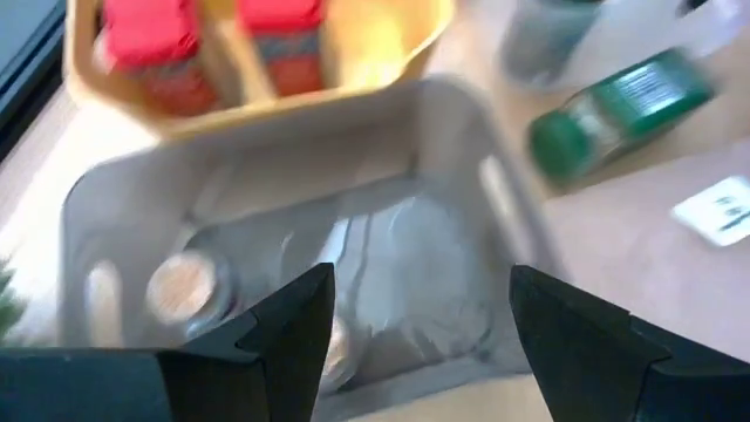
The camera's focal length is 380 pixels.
Is the green-capped spice jar too wide to fit in the gripper, which opens to 6 centimeters? (yes/no)
=> no
In this gripper camera view, is the green cap seen at (560,145) narrow enough to fit between fingers that open to 2 centimeters? (yes/no)
=> no
Looking at the frame, which way is the grey tray seen at (368,183) from the green-capped spice jar, up or down?
=> down
Where is the green-capped spice jar relative to the grey tray seen at (368,183) in the image, left or right?
=> right
The green cap seen at (560,145) stays where it is. Does the grey tray seen at (368,183) need to be moved left or right to reach it?
=> right
